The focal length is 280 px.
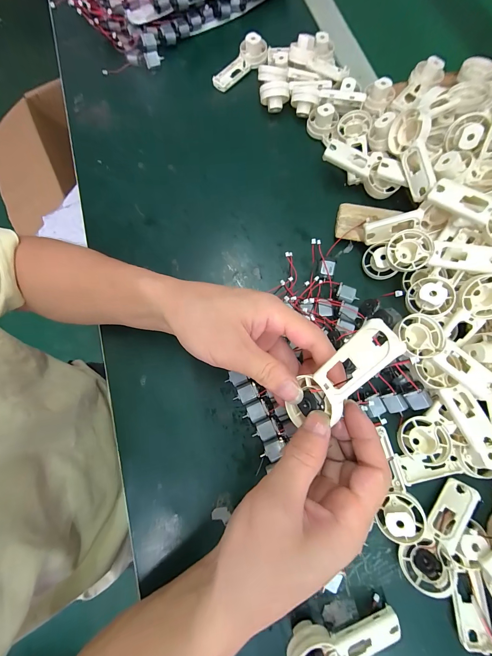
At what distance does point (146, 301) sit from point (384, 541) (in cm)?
29.7

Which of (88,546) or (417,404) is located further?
(88,546)

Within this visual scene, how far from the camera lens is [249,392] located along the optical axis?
0.277 meters

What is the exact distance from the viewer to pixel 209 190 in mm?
358

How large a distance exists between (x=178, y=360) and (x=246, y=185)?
0.774ft

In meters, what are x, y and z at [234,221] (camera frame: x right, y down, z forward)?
(-0.015, -0.135, 0.348)

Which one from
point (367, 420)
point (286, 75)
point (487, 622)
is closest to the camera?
point (367, 420)

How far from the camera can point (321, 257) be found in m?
0.309

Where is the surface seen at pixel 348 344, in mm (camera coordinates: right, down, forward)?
(61, 10, 164)

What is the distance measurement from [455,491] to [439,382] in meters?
0.097

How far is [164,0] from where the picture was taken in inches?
15.17

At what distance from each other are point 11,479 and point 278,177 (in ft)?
1.341

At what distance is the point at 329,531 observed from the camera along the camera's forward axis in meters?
0.150

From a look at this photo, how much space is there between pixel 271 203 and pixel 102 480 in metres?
0.399

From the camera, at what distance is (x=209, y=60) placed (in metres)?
0.420

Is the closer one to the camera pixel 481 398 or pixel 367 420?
pixel 367 420

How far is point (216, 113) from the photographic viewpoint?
1.279ft

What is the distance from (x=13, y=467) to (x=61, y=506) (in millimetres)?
85

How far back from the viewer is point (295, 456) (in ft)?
0.535

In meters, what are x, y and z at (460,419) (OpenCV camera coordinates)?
(0.185, 0.079, 0.238)

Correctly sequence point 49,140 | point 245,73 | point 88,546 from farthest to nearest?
point 49,140 → point 245,73 → point 88,546

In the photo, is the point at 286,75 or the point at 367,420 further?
the point at 286,75

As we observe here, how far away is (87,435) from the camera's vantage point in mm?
323
